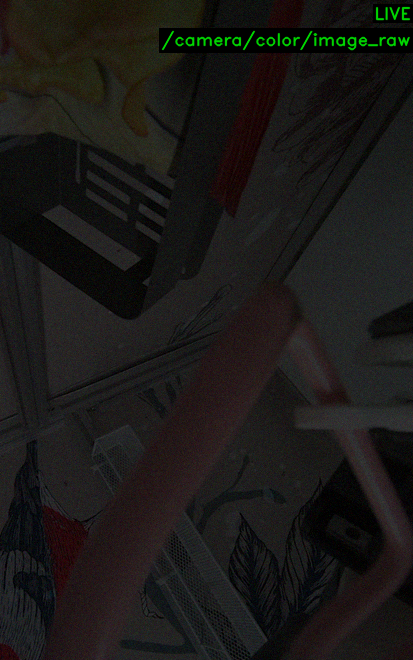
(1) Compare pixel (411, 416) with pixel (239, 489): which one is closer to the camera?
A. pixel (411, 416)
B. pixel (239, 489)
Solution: A.
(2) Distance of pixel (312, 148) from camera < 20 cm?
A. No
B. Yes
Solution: A.
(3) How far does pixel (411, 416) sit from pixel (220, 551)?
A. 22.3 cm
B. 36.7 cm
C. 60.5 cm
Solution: C.
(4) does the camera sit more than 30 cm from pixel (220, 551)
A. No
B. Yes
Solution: B.
